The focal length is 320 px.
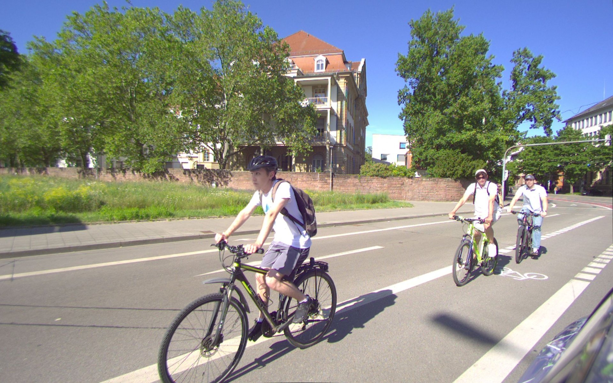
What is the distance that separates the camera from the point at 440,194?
3131 cm

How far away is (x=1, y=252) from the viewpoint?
6.41 meters

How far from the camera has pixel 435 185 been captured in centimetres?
3097

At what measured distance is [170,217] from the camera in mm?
11450

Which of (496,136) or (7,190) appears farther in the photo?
(496,136)

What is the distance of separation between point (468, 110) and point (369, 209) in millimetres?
20185

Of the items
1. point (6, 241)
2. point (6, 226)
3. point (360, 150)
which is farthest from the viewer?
point (360, 150)

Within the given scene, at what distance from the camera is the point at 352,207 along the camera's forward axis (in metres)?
17.9

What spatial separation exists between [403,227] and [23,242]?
11411 mm

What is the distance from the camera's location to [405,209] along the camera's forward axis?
61.6ft

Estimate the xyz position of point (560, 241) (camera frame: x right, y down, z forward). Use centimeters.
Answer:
(759, 153, 931)

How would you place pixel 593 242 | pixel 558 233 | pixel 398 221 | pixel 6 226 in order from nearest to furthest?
pixel 6 226, pixel 593 242, pixel 558 233, pixel 398 221

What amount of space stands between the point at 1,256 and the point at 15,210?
15.8 ft

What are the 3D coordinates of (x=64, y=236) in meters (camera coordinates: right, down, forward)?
(-5.93, 1.18, 7.90)

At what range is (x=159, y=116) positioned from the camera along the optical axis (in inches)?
1206

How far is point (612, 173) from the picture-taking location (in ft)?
232

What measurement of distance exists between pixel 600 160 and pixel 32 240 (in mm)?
81158

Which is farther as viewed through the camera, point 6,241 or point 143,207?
point 143,207

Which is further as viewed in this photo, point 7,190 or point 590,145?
point 590,145

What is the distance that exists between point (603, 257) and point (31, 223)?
14551mm

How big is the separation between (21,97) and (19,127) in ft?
14.4

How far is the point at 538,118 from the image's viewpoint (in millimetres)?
30978

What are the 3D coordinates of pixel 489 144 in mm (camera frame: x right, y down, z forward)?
(18353, -4122, 31086)
